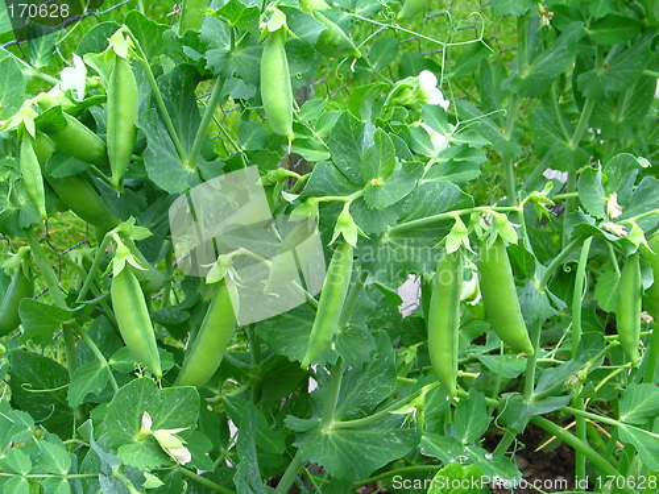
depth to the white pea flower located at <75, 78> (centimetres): 58.1
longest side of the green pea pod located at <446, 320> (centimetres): 7.2
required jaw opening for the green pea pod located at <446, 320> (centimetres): 1.6
